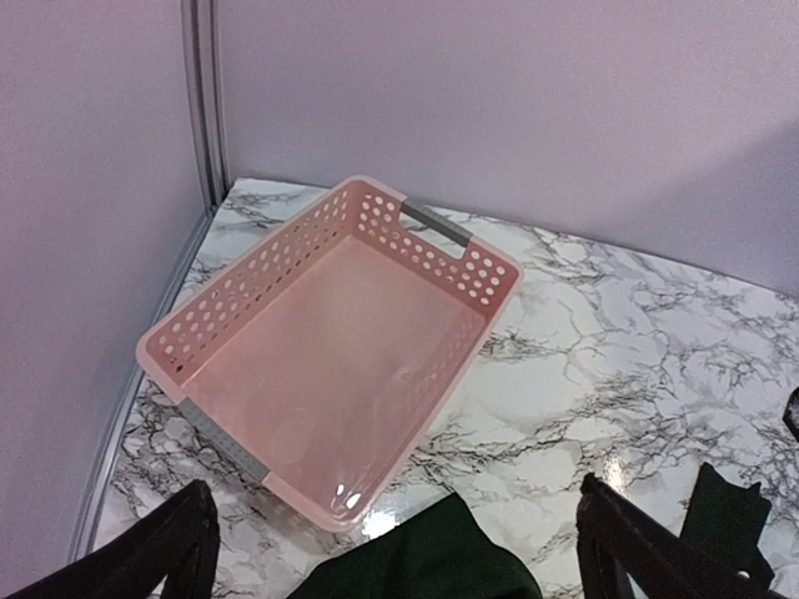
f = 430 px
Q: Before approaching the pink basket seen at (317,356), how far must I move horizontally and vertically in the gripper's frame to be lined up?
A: left by 7.5cm / down by 13.3cm
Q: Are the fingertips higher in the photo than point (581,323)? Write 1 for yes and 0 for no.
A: 0
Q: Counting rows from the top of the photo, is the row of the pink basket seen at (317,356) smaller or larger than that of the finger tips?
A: smaller
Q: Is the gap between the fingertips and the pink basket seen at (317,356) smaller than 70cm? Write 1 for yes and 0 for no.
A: 1
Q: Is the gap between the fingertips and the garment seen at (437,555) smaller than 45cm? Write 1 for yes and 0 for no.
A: 1
